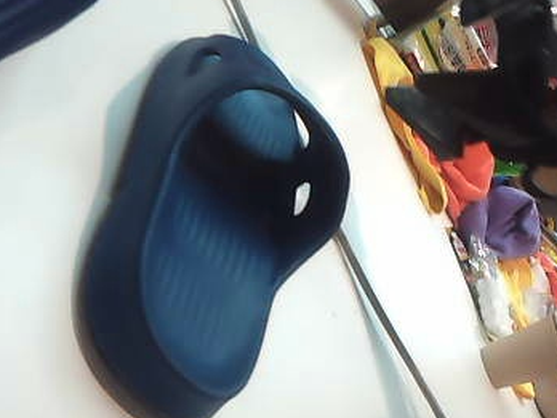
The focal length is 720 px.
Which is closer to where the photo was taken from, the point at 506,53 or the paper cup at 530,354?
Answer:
Should be the point at 506,53.
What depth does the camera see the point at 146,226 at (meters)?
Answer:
Around 0.291 m.
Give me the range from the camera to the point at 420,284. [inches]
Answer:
I'd say 28.5 in.
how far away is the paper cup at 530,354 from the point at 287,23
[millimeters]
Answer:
About 455 mm.
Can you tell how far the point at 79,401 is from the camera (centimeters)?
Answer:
Estimated at 26.5 cm.
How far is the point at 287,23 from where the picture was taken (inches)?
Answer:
The depth is 26.8 in.
